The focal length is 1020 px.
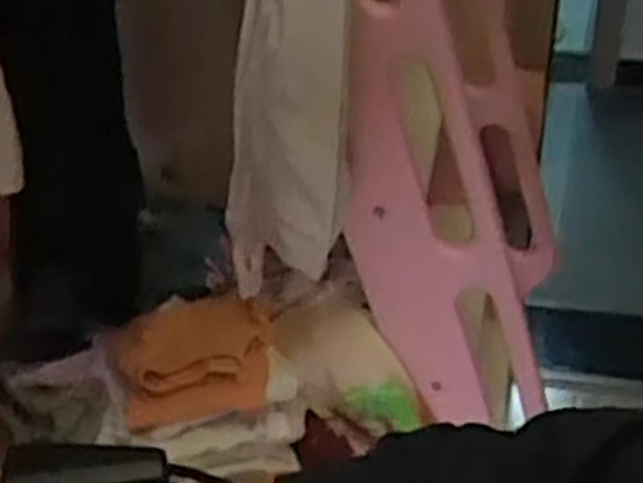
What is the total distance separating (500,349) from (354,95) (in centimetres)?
45.3

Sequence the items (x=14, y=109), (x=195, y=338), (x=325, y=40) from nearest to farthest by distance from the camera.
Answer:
(x=14, y=109) < (x=325, y=40) < (x=195, y=338)

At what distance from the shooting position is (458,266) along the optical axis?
1.223 m

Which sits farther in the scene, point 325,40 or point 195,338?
point 195,338

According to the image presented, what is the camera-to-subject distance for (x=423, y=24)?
101.4 cm

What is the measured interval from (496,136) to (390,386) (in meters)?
0.442

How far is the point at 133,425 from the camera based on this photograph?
1.092 metres

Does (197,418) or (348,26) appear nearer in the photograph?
(348,26)

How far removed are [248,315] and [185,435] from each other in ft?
0.553

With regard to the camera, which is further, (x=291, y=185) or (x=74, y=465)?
(x=291, y=185)

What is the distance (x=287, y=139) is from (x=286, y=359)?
337 millimetres

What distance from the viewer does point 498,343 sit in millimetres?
1329

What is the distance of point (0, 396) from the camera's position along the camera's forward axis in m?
1.272

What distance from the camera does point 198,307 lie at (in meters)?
1.221

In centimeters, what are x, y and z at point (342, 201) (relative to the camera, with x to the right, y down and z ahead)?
(2.3, -4.5, 114.4)

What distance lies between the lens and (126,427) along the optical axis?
1.102m

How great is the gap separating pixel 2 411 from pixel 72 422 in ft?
0.292

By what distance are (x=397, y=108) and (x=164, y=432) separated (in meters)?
0.430

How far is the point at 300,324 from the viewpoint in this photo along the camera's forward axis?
48.28 inches

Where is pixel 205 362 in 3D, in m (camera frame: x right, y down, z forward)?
(-0.127, 0.132, 1.115)

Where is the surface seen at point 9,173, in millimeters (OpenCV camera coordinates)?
(-286, -63, 925)

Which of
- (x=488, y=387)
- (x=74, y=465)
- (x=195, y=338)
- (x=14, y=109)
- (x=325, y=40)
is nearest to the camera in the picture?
(x=74, y=465)

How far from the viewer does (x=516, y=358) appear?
1349 mm
